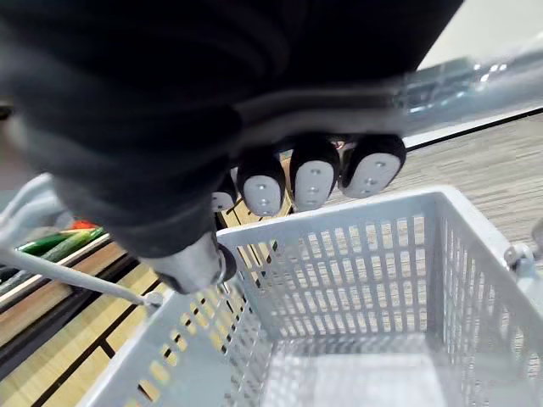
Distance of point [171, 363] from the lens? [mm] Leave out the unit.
188

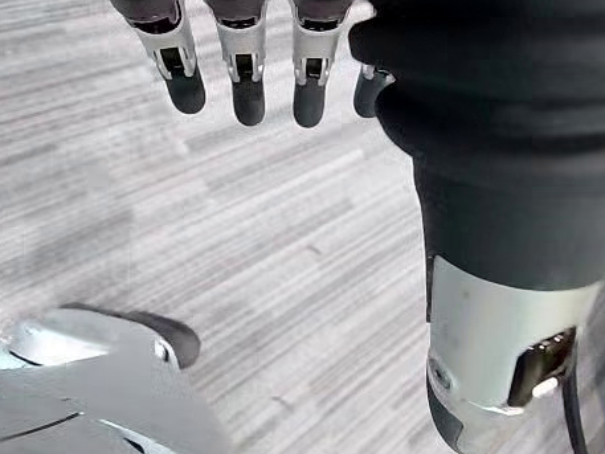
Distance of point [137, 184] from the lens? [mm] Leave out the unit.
507

